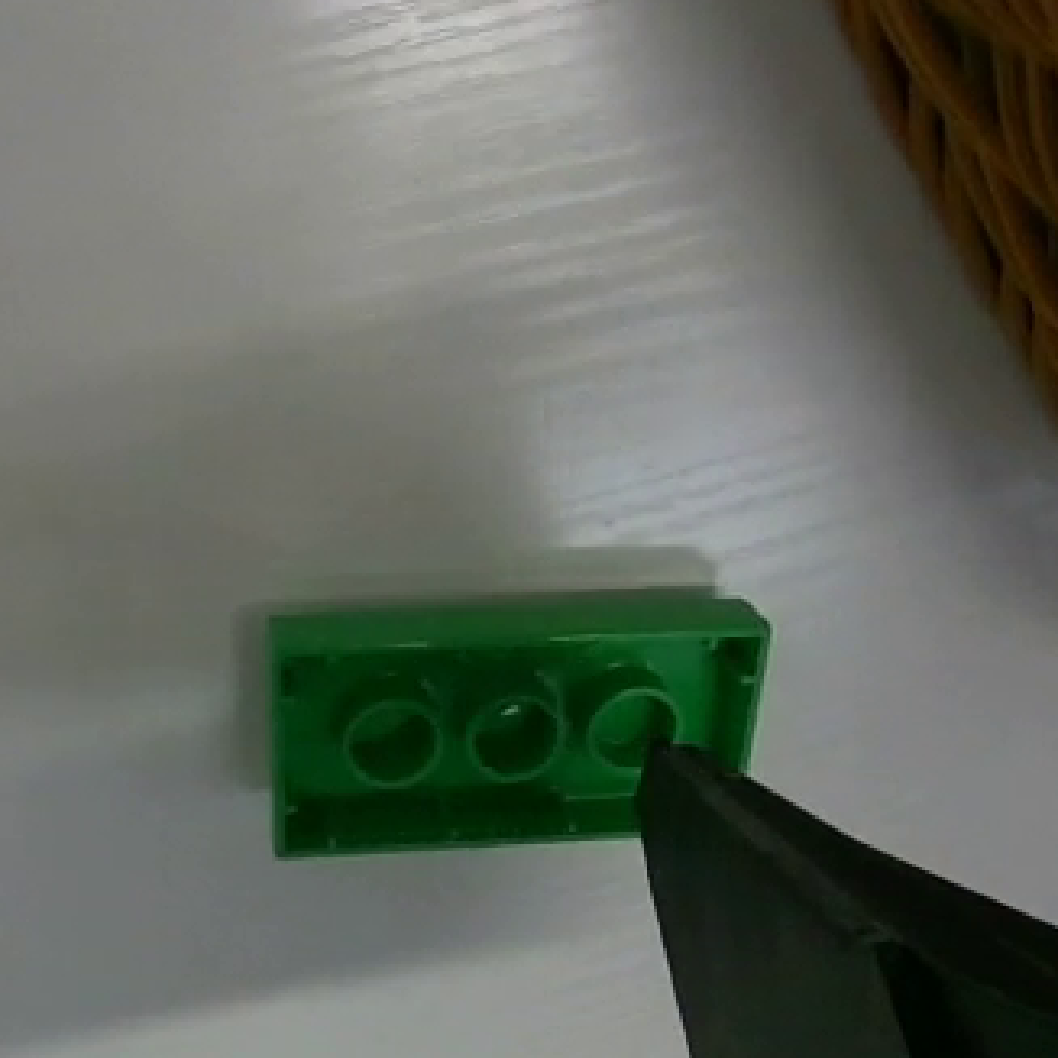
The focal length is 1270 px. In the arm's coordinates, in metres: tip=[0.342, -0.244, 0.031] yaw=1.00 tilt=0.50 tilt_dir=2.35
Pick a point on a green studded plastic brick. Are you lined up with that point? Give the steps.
Green studded plastic brick: pixel (477, 723)
Spot straight below the gripper: (281, 713)
Offset right in the image ≈ 0.025 m
Offset up in the image ≈ -0.003 m
Image right, in the arm's axes = (cos(yaw), sin(yaw)) = (cos(1.00), sin(1.00)) = (0.540, 0.841)
Image up, in the arm's axes = (-sin(yaw), cos(yaw)) = (-0.841, 0.540)
Move = offset right · image right + offset up · image up = 0.025 · (0.540, 0.841) + (-0.003) · (-0.841, 0.540) = (0.016, 0.019) m
New position = tip + move = (0.342, -0.244) + (0.016, 0.019) = (0.358, -0.225) m
Length of the move = √(0.016² + 0.019²) = 0.025 m
Lined up (within 0.02 m)? 0.025 ≥ 0.02, so no
